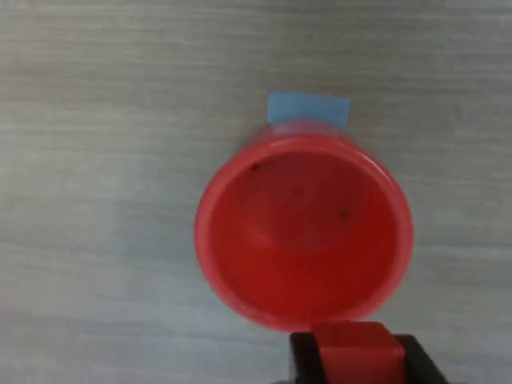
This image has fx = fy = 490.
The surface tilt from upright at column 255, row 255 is 3°.
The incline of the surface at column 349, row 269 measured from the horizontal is 88°.
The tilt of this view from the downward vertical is 20°.
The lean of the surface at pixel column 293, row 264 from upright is 4°.
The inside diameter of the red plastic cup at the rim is 85 mm.
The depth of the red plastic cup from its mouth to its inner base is 69 mm.
